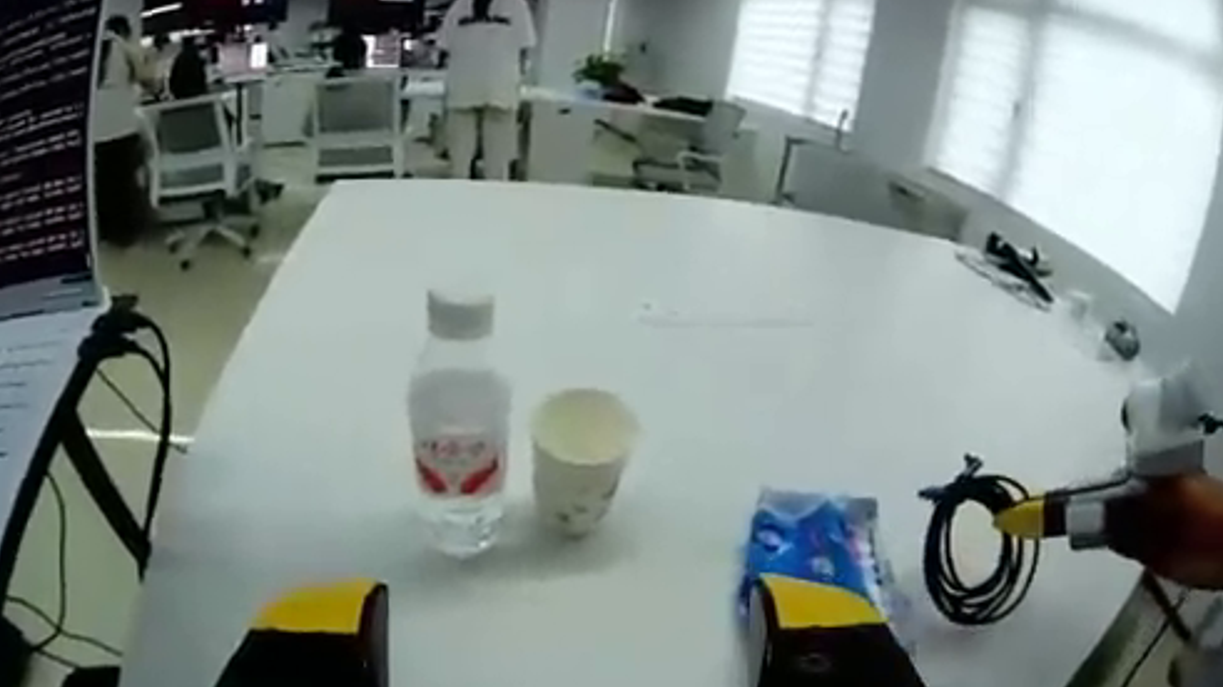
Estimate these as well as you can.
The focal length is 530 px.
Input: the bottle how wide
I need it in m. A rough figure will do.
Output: 0.05
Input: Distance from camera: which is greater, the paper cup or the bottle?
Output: paper cup
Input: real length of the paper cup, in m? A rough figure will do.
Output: 0.09
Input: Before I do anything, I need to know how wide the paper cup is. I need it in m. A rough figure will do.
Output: 0.06
